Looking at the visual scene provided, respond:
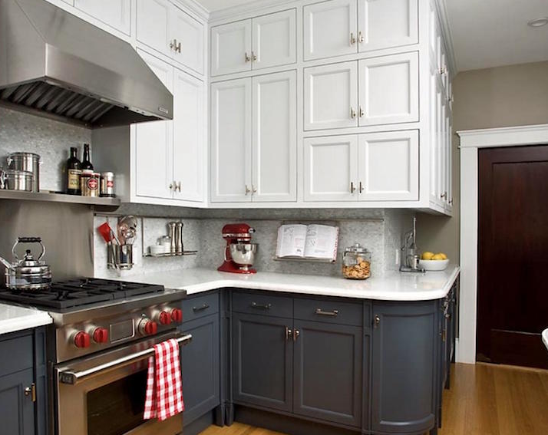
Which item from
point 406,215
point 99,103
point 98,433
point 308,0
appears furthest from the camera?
point 406,215

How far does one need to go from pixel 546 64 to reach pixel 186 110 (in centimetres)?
323

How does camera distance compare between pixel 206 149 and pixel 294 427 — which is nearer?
pixel 294 427

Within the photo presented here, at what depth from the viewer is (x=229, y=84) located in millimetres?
3201

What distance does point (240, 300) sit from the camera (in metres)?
2.80

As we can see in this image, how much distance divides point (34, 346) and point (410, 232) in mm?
3122

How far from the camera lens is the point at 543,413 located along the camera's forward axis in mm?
3045

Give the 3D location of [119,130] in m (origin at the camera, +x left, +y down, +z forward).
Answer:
(0.89, -0.50, 2.63)

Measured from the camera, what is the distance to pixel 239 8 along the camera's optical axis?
10.3ft

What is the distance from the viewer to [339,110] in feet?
9.30

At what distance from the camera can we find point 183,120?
302 centimetres

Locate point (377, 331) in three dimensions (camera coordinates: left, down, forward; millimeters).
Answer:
(-553, 609, 2412)

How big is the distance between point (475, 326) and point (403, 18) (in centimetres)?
290

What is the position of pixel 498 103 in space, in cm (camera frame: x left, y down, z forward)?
(-206, -104, 421)

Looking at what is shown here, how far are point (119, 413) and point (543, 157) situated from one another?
12.9ft

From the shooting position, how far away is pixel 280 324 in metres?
2.67

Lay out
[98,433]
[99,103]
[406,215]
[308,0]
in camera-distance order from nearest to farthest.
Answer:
[98,433], [99,103], [308,0], [406,215]

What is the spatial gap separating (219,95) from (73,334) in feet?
6.63

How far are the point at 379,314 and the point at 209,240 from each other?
1.67 m

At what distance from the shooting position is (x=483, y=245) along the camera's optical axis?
168 inches

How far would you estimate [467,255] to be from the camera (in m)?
4.26
